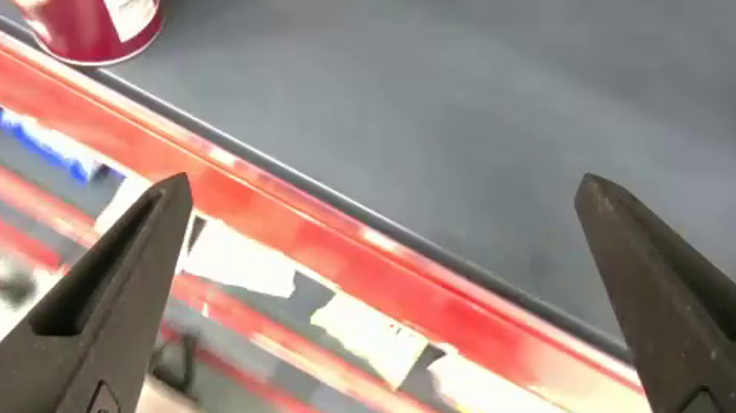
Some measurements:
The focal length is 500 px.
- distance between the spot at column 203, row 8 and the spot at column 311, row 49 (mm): 66
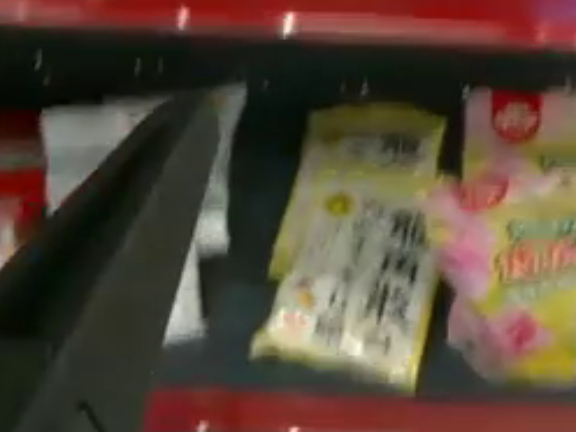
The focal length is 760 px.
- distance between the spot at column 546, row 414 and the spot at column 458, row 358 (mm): 81
